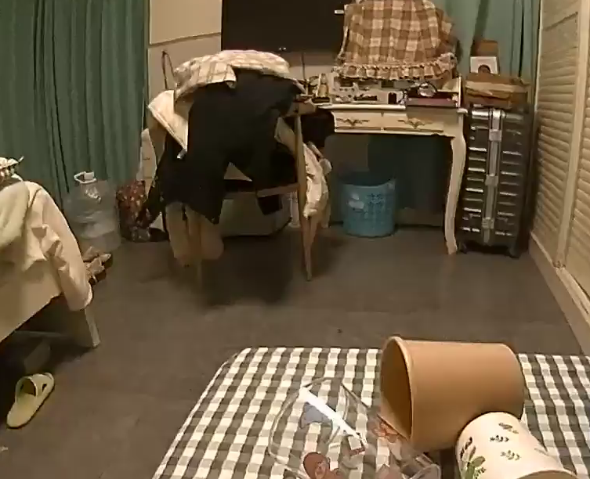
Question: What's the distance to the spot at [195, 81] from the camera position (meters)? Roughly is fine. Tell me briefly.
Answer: 1.5 metres.

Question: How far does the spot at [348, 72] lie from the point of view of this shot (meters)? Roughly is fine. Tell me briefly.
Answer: The depth is 2.3 metres.

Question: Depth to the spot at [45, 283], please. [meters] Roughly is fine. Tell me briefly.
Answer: About 1.3 metres.

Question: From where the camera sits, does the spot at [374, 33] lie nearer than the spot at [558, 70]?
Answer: No.

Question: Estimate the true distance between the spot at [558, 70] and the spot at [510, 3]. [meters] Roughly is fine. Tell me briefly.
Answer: That's roughly 0.6 metres.

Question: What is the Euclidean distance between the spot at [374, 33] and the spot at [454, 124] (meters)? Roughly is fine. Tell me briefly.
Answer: Close to 0.7 metres.

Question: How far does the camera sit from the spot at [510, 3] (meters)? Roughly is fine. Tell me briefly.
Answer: Maybe 2.2 metres.

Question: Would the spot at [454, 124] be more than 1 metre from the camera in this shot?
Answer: Yes.

